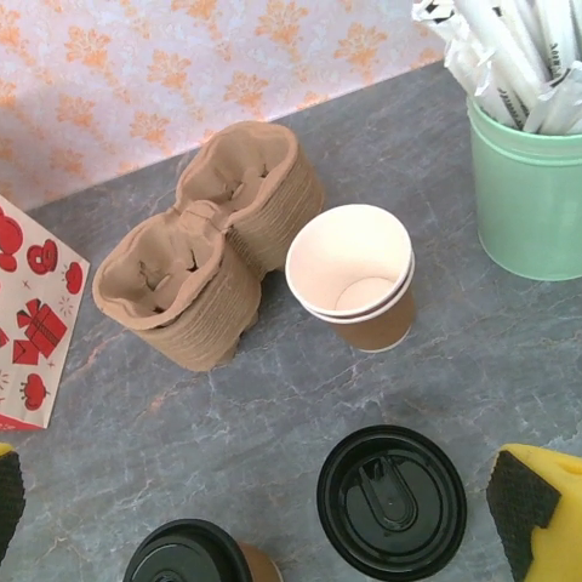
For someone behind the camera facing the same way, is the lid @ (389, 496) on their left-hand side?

No.

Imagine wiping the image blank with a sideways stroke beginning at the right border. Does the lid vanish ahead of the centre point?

Yes.

